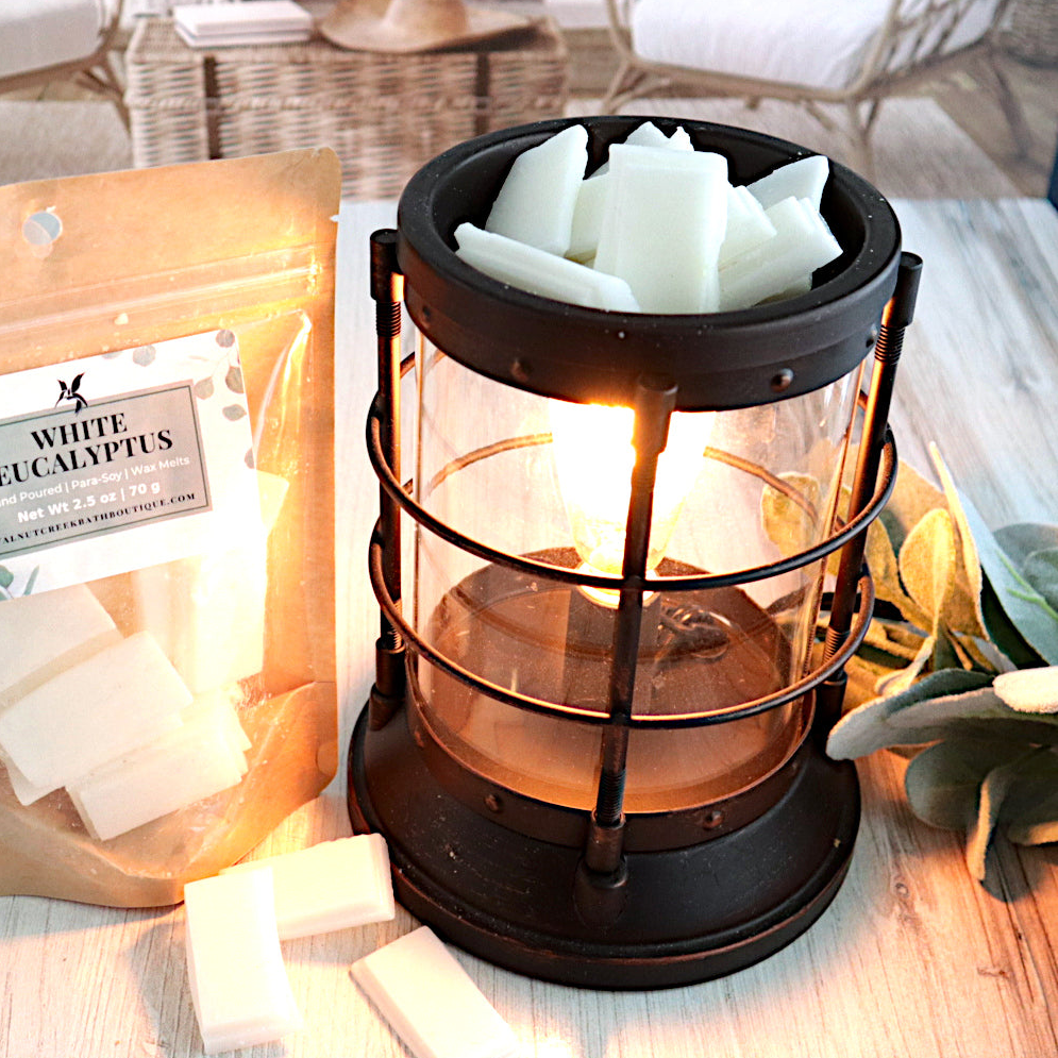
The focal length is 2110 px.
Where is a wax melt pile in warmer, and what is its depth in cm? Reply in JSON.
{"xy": [652, 227], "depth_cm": 46.5}
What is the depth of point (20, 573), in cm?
50.8
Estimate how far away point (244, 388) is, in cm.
52.1
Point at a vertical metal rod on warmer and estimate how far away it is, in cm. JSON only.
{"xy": [627, 627], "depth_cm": 47.4}
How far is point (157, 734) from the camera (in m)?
0.530
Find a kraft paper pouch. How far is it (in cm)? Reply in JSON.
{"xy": [76, 509], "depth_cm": 50.9}
